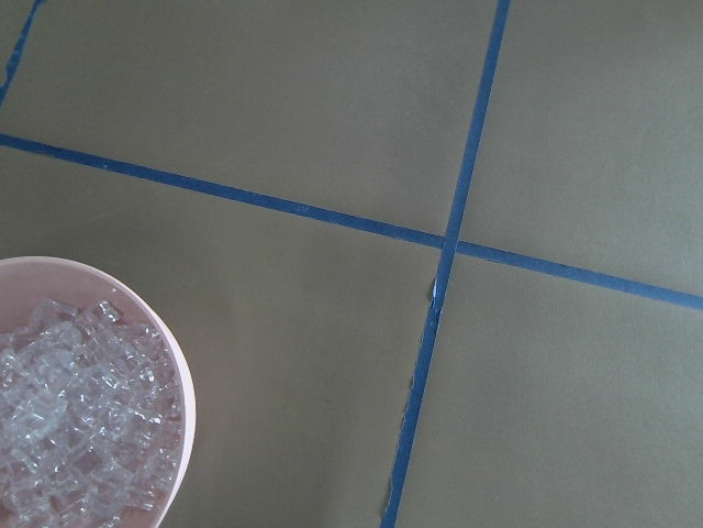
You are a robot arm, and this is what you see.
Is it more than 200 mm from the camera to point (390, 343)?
Yes
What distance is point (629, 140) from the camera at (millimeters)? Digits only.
414
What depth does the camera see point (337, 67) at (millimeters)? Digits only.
433
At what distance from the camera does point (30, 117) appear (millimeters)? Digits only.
431
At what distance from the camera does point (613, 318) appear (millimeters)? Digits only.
387
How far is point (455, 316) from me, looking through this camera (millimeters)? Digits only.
390
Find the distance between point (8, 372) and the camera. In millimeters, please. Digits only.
339
